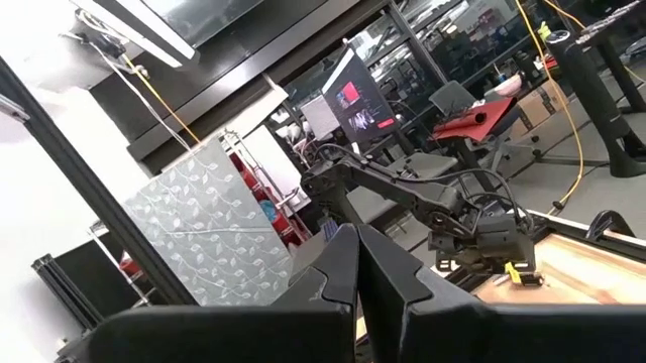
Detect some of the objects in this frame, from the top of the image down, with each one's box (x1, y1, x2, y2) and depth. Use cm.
1. computer monitor: [322, 47, 398, 143], 127.7 cm
2. pink bowl: [494, 74, 522, 97], 234.0 cm
3. cardboard box: [510, 82, 568, 140], 331.4 cm
4. computer monitor: [301, 95, 340, 140], 322.9 cm
5. red desk: [433, 98, 516, 193], 224.4 cm
6. gray leaf-patterned curtain: [124, 139, 292, 306], 224.4 cm

